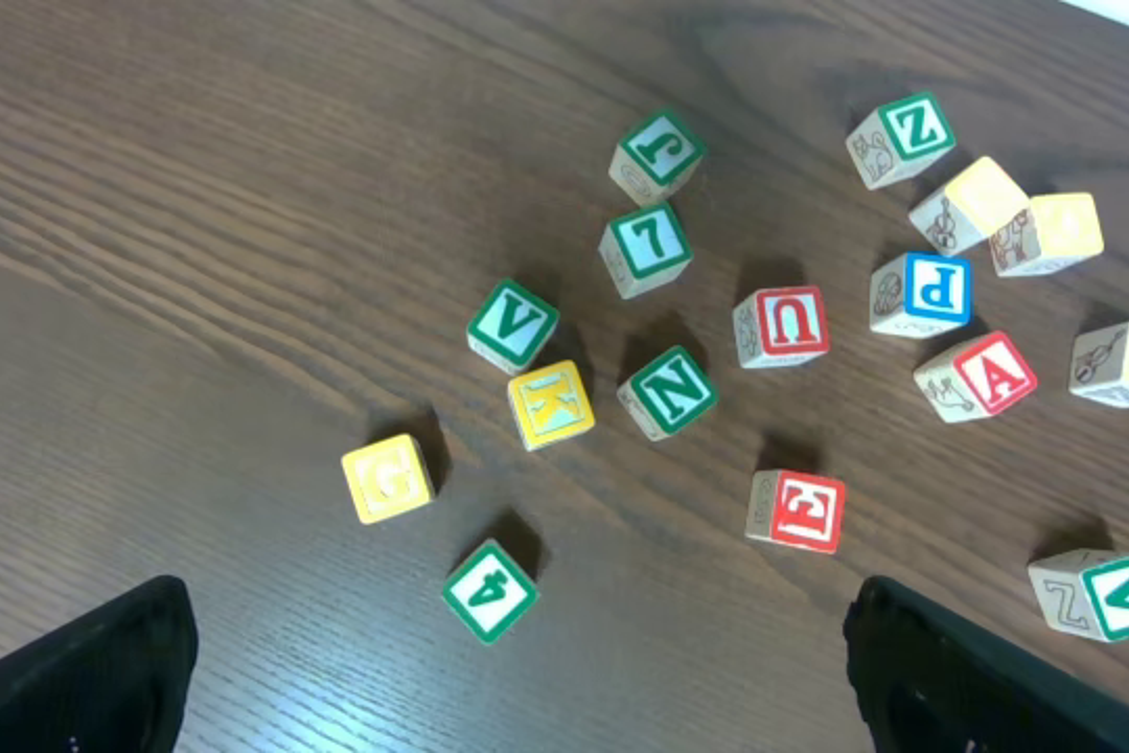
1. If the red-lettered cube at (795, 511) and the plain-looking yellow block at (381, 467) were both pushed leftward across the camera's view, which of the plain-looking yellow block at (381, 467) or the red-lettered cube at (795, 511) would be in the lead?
the plain-looking yellow block
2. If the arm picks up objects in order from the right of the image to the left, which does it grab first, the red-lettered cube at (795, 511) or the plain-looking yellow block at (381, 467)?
the red-lettered cube
